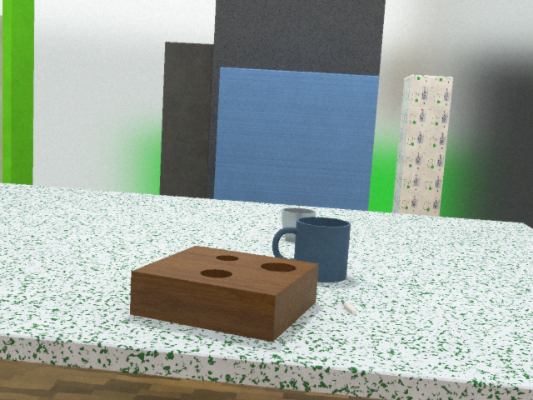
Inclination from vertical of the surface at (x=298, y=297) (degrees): 0 degrees
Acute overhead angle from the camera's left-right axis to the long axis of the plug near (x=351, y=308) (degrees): 77 degrees
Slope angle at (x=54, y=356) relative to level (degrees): 90 degrees
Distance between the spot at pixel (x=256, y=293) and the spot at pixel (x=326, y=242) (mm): 273 millimetres
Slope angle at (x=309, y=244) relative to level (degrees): 90 degrees
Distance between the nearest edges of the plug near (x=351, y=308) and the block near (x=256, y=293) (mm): 33 millimetres
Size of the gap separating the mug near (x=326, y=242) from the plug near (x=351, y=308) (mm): 104 millimetres
